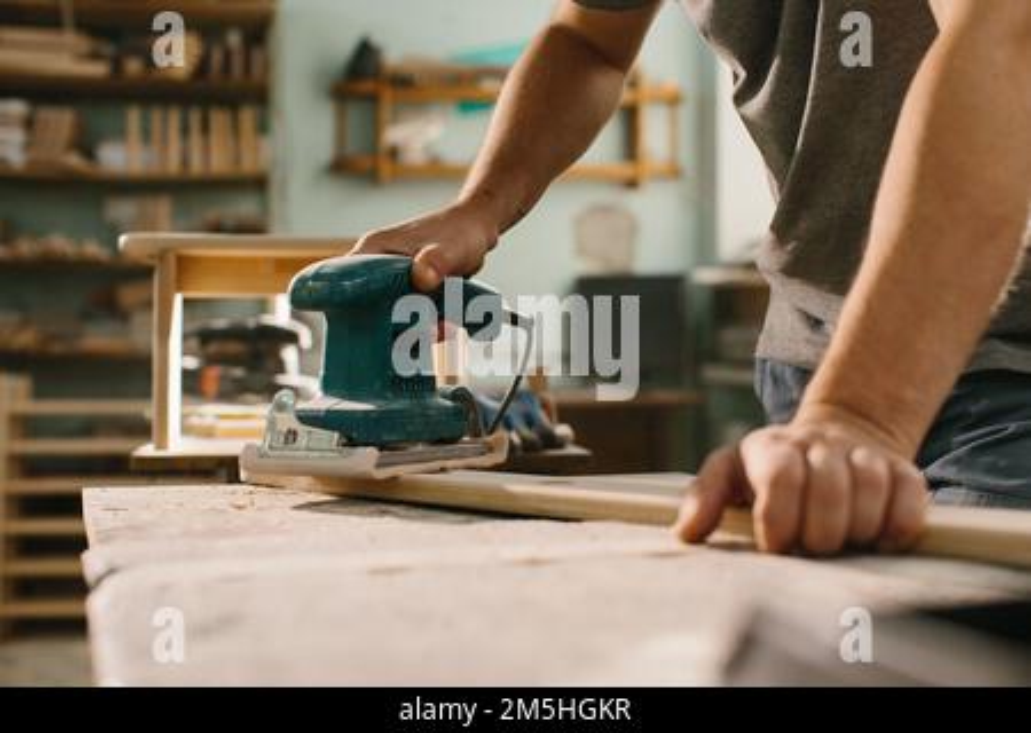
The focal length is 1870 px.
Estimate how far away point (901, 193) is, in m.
1.419
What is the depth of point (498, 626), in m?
1.295
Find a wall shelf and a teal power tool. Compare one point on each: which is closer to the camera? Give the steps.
Wall shelf: at (486, 92), depth: about 391.3 cm
Teal power tool: at (383, 379), depth: about 162.0 cm
Comparison: 162.0 < 391.3
Closer to the camera: teal power tool
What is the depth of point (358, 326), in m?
1.619
